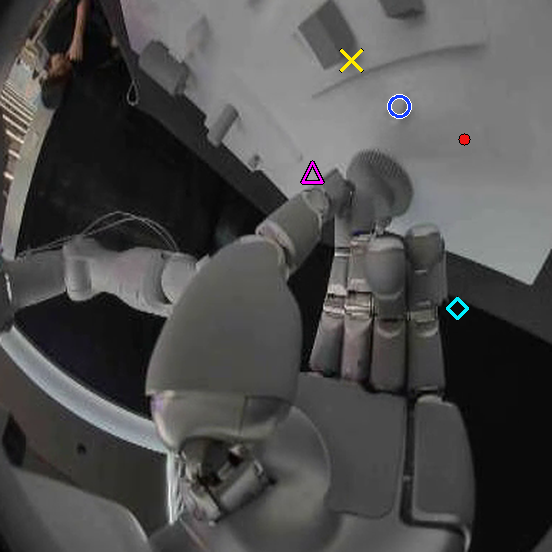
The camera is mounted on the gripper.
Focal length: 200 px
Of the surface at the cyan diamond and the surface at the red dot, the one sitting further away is the surface at the cyan diamond.
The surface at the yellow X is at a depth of 6.9 cm.
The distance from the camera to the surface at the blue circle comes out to 7.0 cm.
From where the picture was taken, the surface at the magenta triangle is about 21.4 cm away.
